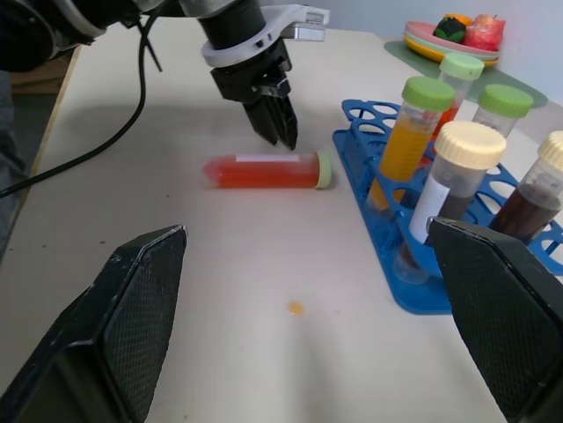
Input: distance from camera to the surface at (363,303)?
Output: It's about 23.7 centimeters away.
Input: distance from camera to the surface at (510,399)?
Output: It's about 6.6 centimeters away.
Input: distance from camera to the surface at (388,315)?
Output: It's about 23.3 centimeters away.
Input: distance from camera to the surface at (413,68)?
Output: It's about 66.1 centimeters away.
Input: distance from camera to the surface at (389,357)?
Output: It's about 21.0 centimeters away.
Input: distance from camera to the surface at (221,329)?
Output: It's about 21.0 centimeters away.
